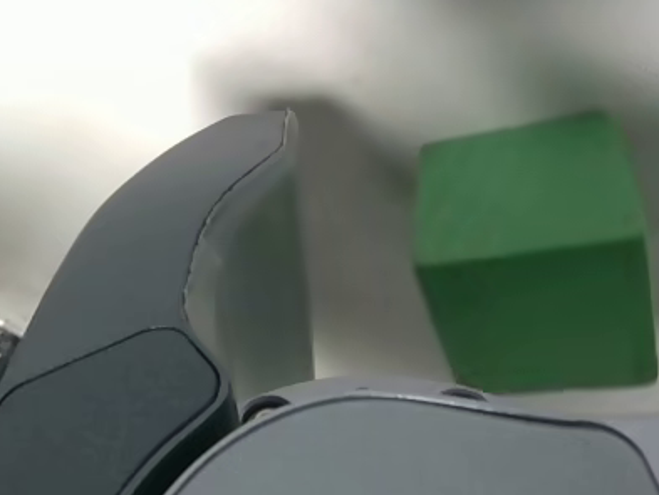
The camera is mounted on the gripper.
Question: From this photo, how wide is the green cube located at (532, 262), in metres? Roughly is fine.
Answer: About 0.04 metres

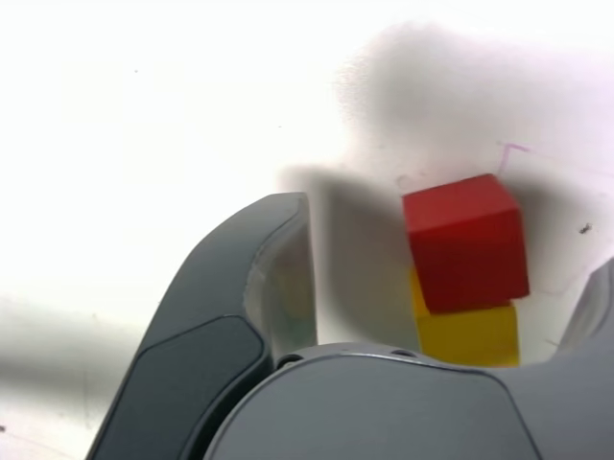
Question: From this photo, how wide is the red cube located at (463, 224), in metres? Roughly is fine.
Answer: About 0.04 metres

